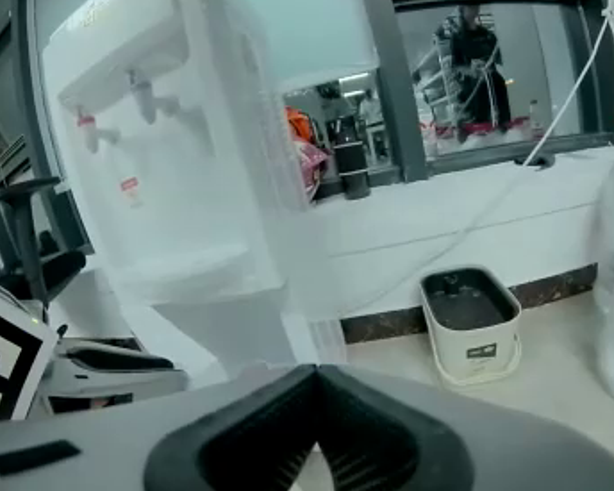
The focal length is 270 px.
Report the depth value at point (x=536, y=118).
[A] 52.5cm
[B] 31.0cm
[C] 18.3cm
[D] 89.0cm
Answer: [D]
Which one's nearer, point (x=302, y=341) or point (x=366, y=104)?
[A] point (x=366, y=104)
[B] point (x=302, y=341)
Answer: [B]
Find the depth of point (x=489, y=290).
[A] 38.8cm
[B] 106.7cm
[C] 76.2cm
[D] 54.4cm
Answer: [D]
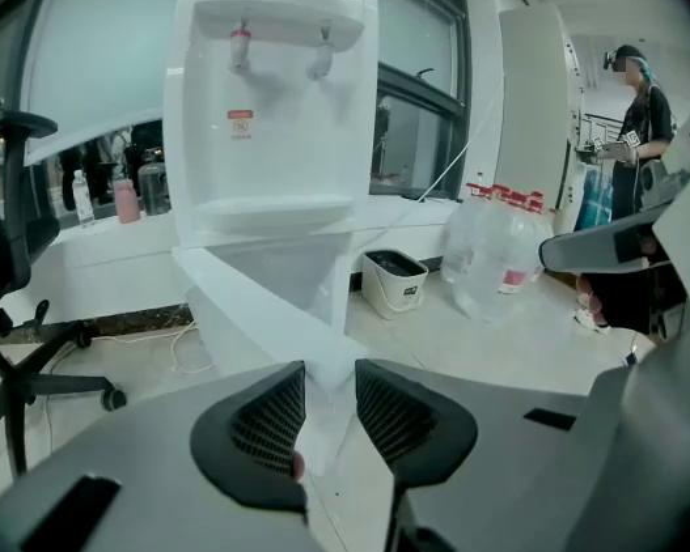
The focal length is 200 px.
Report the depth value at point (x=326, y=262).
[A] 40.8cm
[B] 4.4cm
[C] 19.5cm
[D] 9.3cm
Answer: [A]
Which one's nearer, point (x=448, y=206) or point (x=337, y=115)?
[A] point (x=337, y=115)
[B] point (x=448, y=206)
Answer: [A]
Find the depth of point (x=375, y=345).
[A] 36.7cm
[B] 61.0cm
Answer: [B]
